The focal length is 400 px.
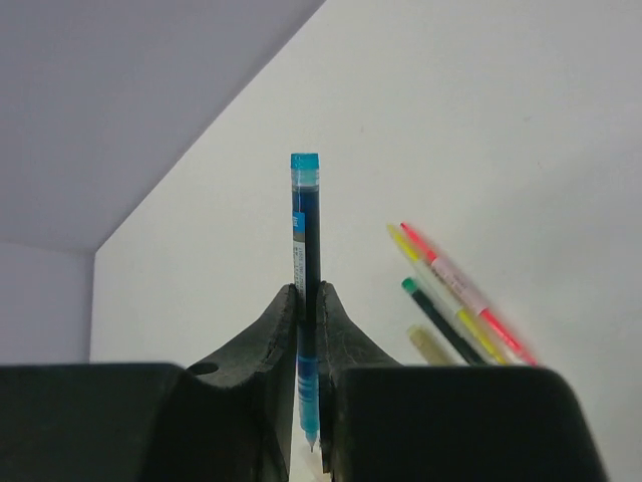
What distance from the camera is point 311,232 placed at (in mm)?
134

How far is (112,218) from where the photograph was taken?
0.705 metres

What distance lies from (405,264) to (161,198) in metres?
0.472

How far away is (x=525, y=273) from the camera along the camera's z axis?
0.785ft

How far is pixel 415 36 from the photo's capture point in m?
0.341

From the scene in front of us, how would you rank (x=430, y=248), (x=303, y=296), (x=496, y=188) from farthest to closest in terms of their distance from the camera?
(x=430, y=248)
(x=496, y=188)
(x=303, y=296)

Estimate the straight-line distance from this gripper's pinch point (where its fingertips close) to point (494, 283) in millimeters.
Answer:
153

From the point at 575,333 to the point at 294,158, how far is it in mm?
187

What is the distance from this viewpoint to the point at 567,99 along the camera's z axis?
0.244 m

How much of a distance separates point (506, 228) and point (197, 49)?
405 millimetres

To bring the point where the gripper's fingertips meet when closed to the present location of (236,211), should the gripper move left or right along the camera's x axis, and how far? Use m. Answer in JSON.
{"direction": "left", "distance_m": 0.098}

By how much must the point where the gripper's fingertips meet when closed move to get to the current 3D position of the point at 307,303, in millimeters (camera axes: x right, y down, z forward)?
(0, 0, -20)

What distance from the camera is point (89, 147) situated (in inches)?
21.81

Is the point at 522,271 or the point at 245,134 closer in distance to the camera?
the point at 522,271

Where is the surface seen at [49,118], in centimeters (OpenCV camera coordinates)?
(-34.8, -15.9, 49.9)

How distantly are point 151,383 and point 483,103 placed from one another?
11.93 inches

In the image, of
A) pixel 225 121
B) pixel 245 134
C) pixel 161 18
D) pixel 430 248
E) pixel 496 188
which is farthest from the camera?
pixel 225 121

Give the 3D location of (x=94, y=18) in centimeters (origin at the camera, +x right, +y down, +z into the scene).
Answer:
(-23.8, -23.5, 40.9)

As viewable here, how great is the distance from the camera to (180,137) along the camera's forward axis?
1.889 ft

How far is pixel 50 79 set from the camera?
17.92 inches

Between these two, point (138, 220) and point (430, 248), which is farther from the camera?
point (138, 220)

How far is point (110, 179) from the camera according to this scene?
2.028 feet

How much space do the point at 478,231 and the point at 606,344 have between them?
9.6cm

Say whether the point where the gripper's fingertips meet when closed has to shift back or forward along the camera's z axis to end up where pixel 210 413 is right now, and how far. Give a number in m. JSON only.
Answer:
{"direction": "back", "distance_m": 0.108}

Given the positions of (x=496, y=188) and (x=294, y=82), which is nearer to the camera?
(x=496, y=188)

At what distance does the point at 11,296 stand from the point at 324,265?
632mm

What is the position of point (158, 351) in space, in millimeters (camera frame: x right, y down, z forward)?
(-220, 145, 530)
